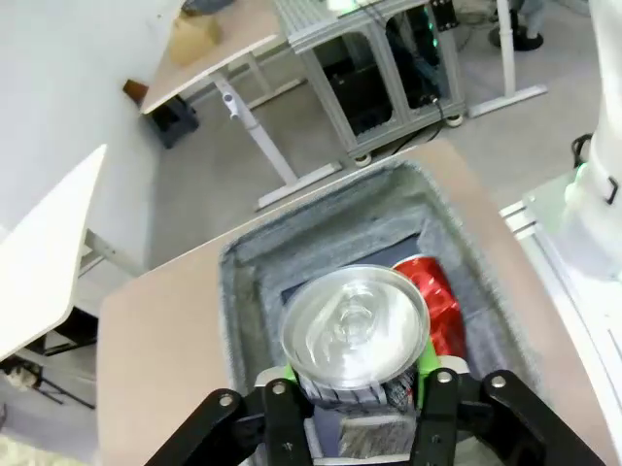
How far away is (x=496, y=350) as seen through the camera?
0.271m

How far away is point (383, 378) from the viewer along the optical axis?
0.329 ft

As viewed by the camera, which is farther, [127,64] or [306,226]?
[127,64]

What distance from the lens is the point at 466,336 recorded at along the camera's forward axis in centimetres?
29.4

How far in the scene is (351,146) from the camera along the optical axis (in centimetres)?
153.3

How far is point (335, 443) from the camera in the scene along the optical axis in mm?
292

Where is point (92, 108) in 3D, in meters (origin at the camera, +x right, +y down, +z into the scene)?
(-1.622, -1.028, 2.018)

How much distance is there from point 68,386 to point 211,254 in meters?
2.050

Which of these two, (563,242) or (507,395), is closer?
(507,395)

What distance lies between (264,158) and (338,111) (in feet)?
2.475

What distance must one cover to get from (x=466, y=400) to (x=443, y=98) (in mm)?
1661

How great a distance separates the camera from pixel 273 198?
5.753ft

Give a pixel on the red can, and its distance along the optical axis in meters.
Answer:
[438,303], 0.263 meters

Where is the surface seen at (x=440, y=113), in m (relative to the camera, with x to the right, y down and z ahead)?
(0.564, -0.635, 1.465)

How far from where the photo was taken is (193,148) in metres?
2.422

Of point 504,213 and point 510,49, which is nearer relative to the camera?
point 504,213

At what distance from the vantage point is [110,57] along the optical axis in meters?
2.267

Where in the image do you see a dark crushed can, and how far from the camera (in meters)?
(356, 325), 0.112 meters

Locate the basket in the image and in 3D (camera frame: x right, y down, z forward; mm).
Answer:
(243, 292), at (-77, 43, 352)

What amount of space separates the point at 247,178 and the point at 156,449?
1.763 metres
